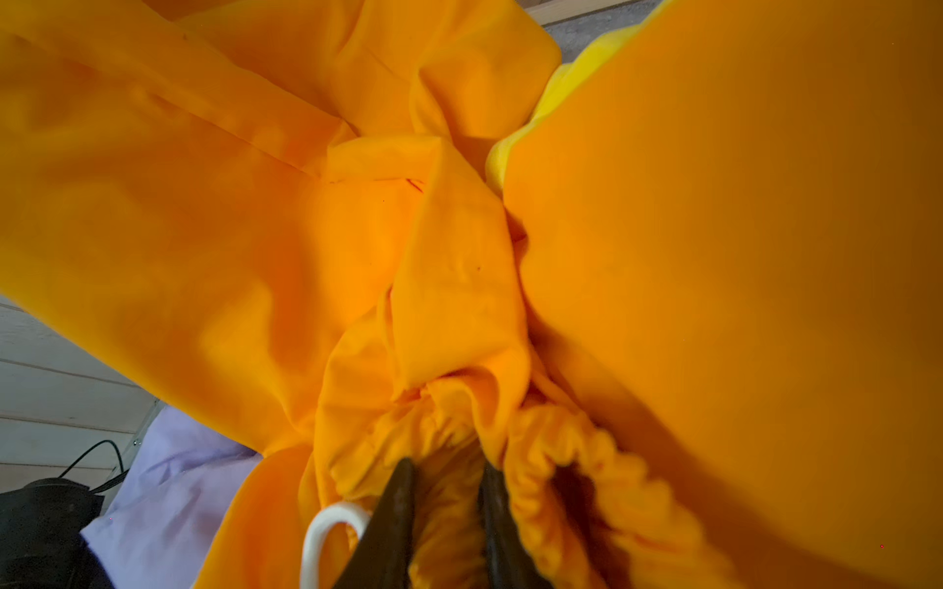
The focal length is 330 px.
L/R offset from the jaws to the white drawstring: 28 mm to the left
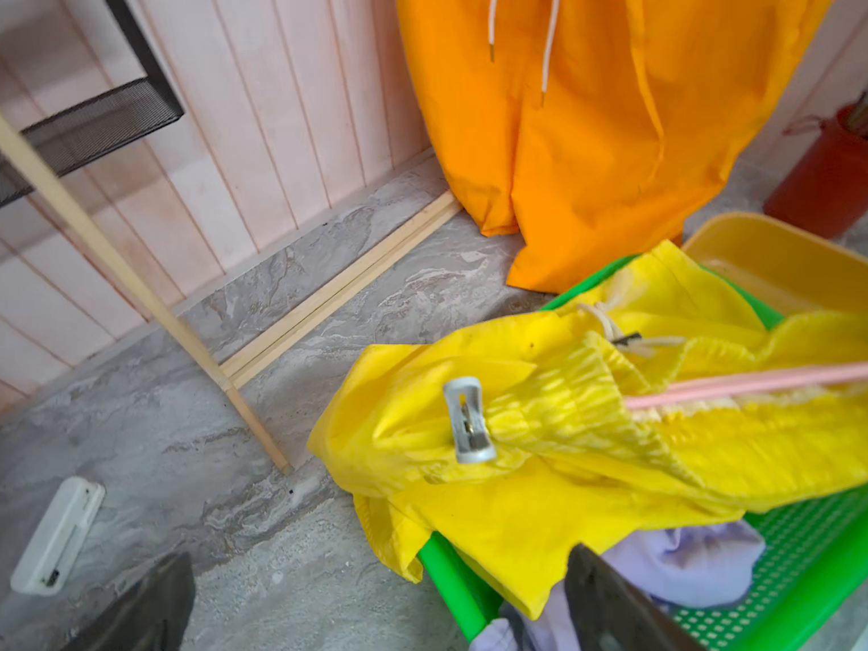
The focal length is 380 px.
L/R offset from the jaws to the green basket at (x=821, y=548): 307 mm to the right
